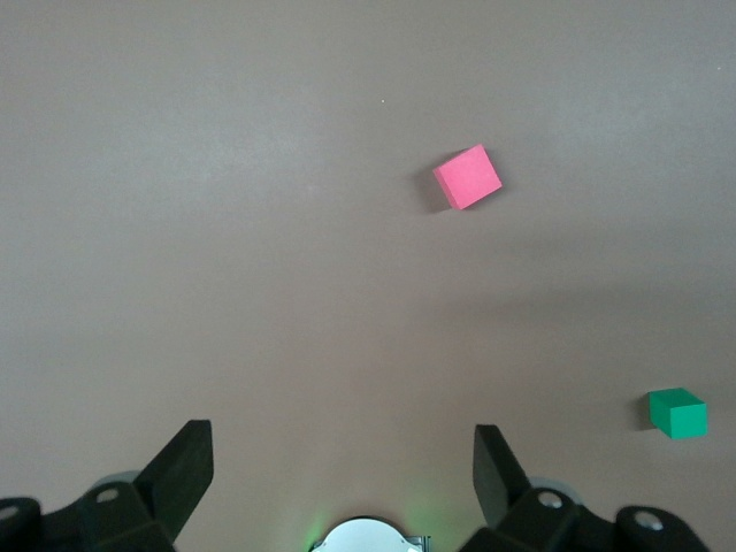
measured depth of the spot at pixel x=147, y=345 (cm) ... 66.4
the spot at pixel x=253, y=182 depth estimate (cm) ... 61.2
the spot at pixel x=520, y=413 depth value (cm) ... 67.5
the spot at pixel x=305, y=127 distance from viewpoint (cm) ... 59.6
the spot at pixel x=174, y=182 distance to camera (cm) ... 61.4
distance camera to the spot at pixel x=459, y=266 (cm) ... 63.0
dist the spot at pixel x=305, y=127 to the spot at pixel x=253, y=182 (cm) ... 10.3
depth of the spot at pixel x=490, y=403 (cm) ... 67.2
